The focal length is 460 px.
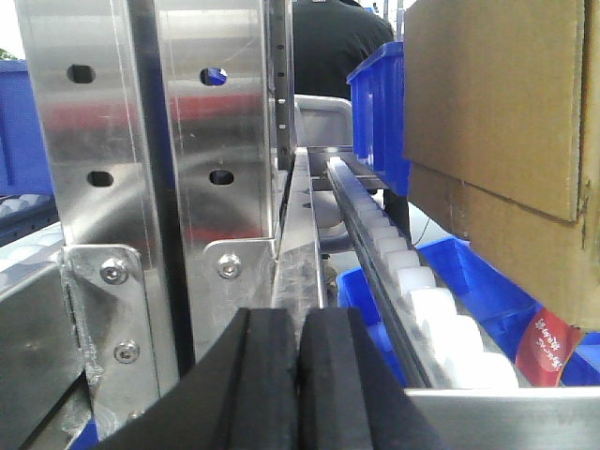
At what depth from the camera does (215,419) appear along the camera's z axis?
69 mm

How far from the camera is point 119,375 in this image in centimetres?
26.4

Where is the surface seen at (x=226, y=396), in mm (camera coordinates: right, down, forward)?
(-10, 31, 76)

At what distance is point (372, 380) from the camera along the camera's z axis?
8.1 cm

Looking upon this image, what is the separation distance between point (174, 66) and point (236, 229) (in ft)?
0.28

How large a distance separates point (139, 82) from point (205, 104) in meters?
0.03

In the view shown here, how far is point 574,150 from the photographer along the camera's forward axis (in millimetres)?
203

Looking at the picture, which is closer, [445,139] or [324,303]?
[324,303]

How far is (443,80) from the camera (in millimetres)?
352

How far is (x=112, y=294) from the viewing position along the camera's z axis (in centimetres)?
24.7

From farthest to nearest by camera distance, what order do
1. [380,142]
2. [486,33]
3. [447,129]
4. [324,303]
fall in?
[380,142] → [447,129] → [486,33] → [324,303]

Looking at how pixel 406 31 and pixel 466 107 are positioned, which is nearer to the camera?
pixel 466 107

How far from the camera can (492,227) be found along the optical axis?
0.30m

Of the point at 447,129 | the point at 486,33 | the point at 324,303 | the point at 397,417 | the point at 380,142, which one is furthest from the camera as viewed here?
the point at 380,142

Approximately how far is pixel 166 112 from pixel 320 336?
0.16 metres

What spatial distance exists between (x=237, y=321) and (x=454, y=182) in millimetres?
291

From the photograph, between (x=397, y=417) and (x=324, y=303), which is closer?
(x=397, y=417)

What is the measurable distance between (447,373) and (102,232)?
7.23 inches

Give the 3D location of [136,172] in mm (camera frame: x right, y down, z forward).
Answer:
(-74, -16, 226)

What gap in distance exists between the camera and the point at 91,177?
0.23 metres

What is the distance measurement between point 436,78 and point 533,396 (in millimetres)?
298

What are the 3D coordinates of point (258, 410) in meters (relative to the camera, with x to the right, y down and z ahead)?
(-0.005, 0.033, 0.074)

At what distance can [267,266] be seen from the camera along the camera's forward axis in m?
0.26
